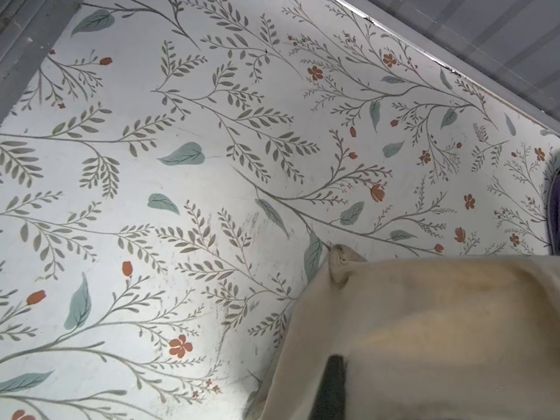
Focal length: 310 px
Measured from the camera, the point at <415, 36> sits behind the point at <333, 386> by 0.260 m.
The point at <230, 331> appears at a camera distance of 0.253 m.
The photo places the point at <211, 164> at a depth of 0.271 m.
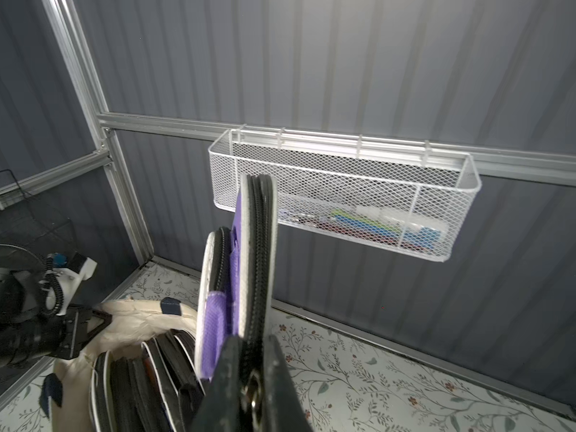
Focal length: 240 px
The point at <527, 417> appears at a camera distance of 0.555 m.
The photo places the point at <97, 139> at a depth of 0.626 m.
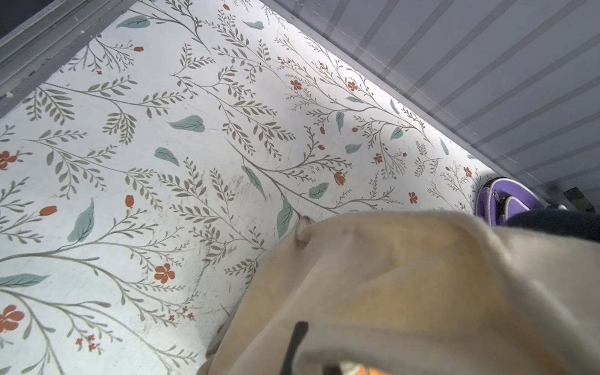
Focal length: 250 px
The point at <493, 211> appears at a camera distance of 0.377 m.
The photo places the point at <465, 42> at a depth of 0.349 m.
